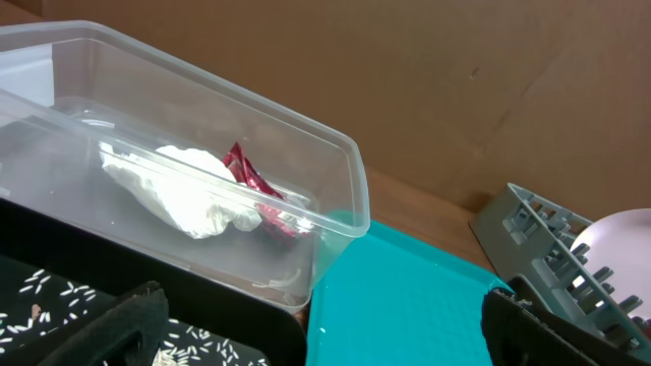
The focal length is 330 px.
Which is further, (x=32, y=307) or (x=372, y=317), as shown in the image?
(x=372, y=317)

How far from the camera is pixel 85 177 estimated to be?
23.6cm

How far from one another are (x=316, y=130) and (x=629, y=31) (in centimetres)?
52.1

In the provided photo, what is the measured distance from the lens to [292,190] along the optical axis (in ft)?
1.404

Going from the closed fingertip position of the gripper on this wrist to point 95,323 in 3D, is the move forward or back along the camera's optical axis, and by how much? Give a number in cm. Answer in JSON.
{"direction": "back", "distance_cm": 2.8}

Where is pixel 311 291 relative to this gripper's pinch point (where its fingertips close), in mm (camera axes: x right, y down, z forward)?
(-13, 64, 207)

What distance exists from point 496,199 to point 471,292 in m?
0.227

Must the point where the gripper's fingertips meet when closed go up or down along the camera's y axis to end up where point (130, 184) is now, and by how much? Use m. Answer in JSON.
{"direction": "up", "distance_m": 0.033}

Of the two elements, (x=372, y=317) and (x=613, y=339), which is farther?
(x=613, y=339)

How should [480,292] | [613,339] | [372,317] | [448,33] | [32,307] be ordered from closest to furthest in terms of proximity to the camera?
[32,307]
[372,317]
[613,339]
[480,292]
[448,33]

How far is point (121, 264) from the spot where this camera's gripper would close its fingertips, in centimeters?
18.9

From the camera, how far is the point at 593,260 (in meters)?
0.533

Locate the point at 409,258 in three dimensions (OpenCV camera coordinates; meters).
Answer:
(0.109, 0.098, 0.435)

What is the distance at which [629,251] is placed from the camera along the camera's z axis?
51.4 centimetres

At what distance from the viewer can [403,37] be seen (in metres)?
0.519

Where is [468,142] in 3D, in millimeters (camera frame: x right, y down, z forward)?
(262, -77, 609)

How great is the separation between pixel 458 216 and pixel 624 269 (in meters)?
0.254

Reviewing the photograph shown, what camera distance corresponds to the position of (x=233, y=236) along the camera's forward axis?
280mm

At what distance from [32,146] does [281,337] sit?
8.35 inches

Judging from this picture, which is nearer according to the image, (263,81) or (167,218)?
(167,218)

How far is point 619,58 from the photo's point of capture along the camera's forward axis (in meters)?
0.526

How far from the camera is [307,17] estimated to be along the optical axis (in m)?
0.511

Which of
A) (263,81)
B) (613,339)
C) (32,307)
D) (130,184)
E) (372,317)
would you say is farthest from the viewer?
(263,81)

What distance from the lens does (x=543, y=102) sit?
1.856 feet

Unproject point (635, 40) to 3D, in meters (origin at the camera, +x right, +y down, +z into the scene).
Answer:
(0.481, -0.225, 0.511)

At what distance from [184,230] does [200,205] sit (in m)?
0.025

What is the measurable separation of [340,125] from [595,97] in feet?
1.442
